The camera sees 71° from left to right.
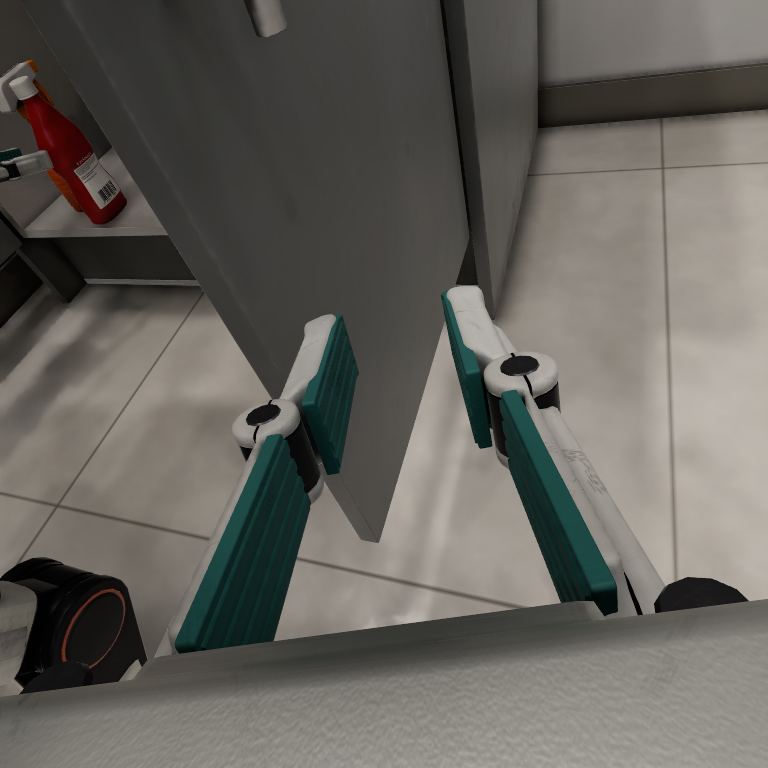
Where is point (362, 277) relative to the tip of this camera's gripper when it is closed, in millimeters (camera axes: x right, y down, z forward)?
(-20, -68, 212)

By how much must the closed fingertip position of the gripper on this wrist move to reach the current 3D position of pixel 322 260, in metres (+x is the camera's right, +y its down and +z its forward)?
(-0.042, -0.066, 0.153)

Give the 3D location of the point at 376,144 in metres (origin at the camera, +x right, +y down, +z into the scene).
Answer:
(-0.005, -0.174, 0.389)

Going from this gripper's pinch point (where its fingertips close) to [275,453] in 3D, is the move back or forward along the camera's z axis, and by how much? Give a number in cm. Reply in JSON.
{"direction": "back", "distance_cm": 5.2}

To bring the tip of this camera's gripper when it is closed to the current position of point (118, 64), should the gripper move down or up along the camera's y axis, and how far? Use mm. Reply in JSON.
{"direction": "up", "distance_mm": 98}

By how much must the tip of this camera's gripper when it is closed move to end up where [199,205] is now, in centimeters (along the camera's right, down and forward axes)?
(-8.1, -6.5, 4.9)

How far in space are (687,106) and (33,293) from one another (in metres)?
1.40

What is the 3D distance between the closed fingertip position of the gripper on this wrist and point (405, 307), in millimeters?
314

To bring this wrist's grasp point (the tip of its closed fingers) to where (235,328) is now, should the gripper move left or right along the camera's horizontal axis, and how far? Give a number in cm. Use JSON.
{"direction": "left", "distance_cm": 7.9}

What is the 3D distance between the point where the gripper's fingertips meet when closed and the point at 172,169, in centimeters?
11.8

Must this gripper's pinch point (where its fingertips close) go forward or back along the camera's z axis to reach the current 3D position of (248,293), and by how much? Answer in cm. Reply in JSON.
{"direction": "forward", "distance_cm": 8.5}

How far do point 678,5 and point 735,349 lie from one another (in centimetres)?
65.0

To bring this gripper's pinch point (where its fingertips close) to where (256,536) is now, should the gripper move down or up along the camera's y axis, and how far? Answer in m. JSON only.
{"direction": "down", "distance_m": 0.038}

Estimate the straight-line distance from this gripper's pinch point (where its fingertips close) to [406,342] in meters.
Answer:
0.32

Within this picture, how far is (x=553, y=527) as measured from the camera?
8.6 cm

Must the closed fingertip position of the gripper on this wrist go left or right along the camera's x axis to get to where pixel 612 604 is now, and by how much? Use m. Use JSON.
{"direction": "right", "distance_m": 0.027}

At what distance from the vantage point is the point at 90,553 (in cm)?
71.1

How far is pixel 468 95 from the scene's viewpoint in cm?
56.4

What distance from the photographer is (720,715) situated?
0.133 ft

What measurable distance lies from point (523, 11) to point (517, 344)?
20.65 inches
